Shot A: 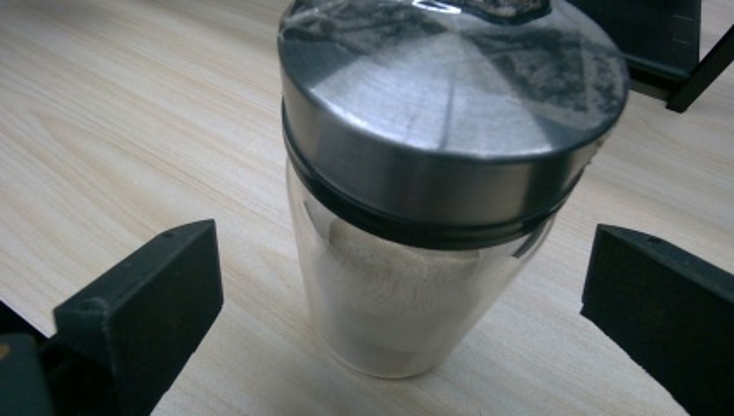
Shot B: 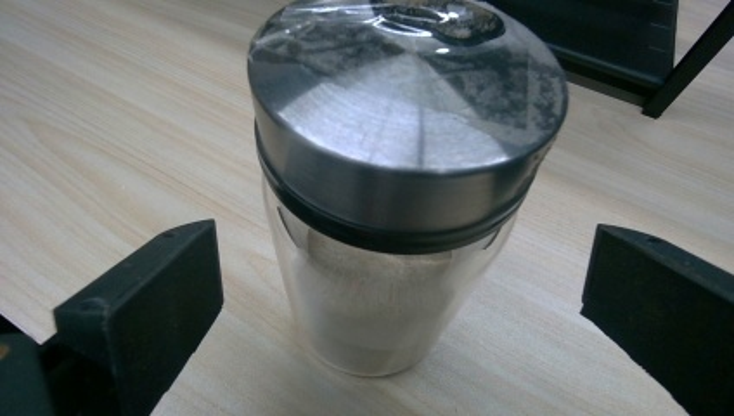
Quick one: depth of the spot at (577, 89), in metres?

roughly 0.241 m

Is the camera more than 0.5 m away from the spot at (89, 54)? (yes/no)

no

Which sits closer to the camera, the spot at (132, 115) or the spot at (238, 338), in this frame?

the spot at (238, 338)

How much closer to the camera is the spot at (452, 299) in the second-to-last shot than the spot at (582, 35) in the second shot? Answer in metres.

0.169 m

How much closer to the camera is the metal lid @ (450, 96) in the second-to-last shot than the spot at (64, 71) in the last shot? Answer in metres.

0.175 m

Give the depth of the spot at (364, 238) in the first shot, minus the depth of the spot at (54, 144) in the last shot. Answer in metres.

-0.128 m

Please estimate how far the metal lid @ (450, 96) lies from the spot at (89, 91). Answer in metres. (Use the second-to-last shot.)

roughly 0.238 m

